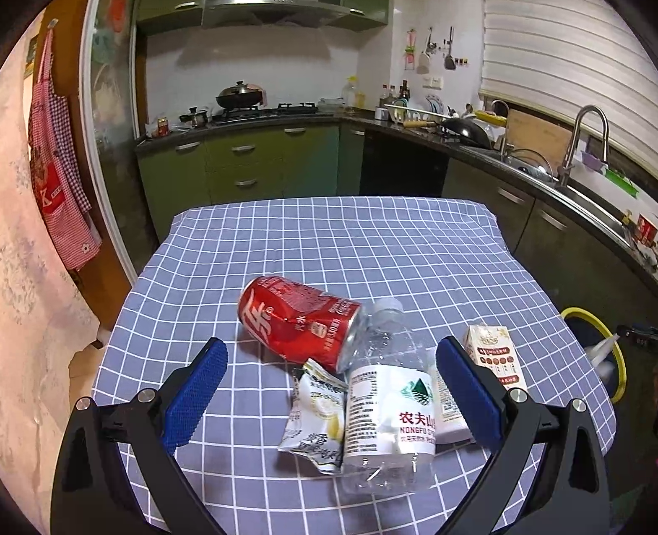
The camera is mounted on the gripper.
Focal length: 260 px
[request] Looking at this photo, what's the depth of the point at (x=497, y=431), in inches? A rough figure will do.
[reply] 2 in
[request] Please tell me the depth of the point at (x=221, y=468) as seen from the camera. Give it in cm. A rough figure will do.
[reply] 14 cm
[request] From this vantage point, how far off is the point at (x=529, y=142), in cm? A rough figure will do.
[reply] 89 cm
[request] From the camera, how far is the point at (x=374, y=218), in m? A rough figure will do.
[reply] 0.47 m
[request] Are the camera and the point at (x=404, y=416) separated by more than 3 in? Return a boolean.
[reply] True
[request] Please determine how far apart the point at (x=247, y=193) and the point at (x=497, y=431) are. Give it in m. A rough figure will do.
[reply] 1.62 m
